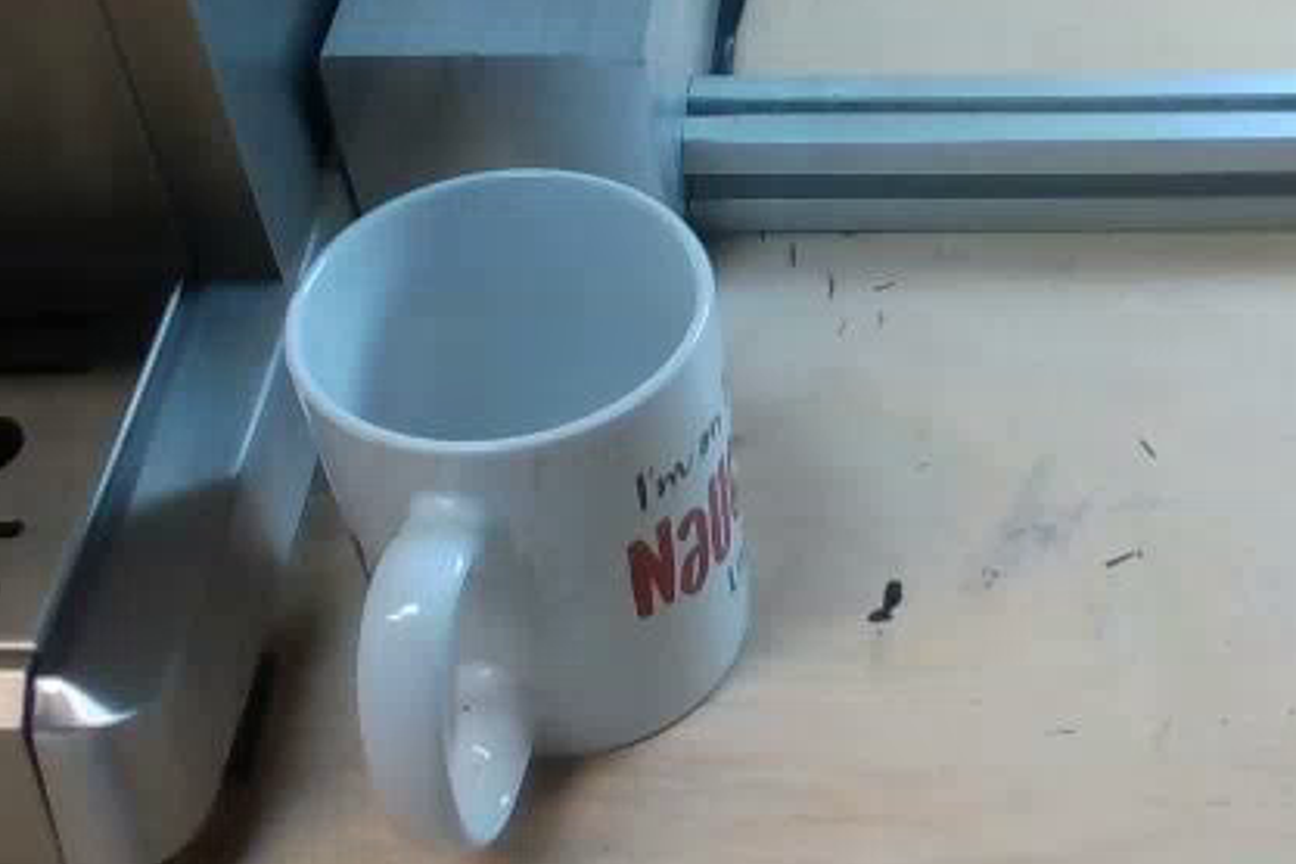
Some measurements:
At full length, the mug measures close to 12 centimeters.
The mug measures 7 centimeters across.
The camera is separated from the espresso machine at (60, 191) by 42 centimeters.
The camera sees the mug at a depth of 41 centimeters.
